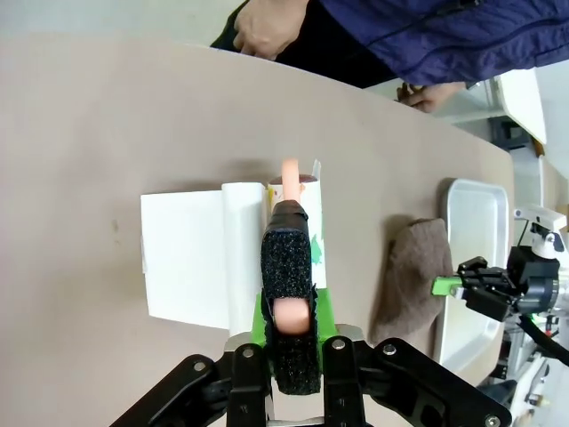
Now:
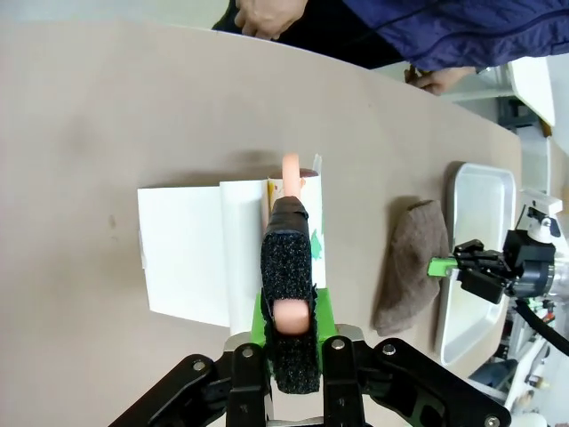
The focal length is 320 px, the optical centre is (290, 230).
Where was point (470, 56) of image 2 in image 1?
[458, 70]
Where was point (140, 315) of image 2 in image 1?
[140, 320]
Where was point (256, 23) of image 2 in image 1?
[254, 45]
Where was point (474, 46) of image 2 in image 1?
[460, 60]
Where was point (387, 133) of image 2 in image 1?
[380, 150]
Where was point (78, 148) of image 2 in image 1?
[85, 153]
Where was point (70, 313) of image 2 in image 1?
[70, 316]
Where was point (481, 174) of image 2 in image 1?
[473, 191]
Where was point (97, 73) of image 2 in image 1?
[105, 84]
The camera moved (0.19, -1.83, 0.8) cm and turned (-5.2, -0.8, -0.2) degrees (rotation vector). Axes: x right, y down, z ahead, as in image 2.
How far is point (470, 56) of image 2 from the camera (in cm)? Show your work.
In image 1: (458, 70)
Lens distortion: too large to triangulate
Depth by eye ≈ 33.2 cm
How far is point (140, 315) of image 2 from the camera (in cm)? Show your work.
In image 1: (140, 320)
Lens distortion: too large to triangulate
Depth by eye ≈ 24.8 cm
